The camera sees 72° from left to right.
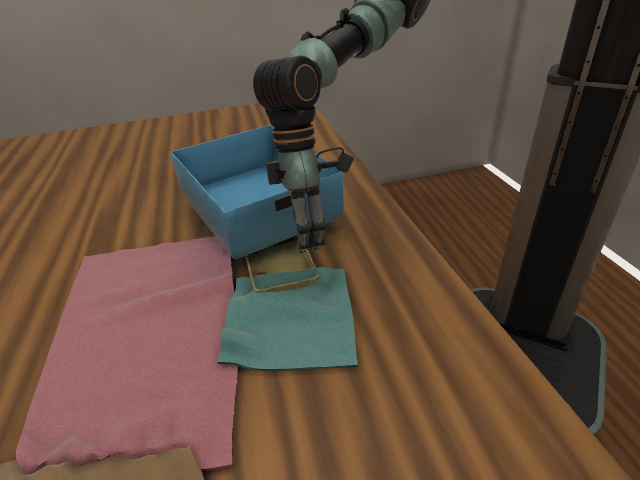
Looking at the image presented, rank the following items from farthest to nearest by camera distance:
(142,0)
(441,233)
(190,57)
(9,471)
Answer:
(441,233), (190,57), (142,0), (9,471)

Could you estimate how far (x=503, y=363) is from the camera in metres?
0.602

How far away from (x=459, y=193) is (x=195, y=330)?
6.617 ft

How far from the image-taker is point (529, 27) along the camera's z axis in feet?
7.022

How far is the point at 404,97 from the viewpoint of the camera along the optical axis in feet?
7.427

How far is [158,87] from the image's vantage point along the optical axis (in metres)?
1.910

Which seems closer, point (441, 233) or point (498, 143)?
point (441, 233)

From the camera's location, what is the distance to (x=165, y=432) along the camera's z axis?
1.762ft

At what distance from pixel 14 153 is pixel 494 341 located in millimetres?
1377

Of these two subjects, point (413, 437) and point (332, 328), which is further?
point (332, 328)

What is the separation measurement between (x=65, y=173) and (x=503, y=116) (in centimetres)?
221.0

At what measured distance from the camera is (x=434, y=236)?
2.093m

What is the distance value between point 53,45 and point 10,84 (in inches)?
9.49

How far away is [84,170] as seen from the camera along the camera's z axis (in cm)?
116.4

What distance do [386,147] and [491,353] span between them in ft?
6.263

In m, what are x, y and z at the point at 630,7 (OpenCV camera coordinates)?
(0.546, -0.409, 0.768)

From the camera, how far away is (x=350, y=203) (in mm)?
962

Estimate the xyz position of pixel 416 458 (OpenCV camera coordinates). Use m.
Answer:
(0.111, 0.251, 0.502)

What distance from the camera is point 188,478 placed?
48.9cm

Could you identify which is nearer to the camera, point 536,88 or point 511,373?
point 511,373

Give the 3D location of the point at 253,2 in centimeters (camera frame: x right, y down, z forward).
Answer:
(-27.8, -99.4, 183.0)

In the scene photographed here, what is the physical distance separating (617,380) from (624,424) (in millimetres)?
163

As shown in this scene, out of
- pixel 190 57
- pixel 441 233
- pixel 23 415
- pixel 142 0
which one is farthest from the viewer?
pixel 441 233
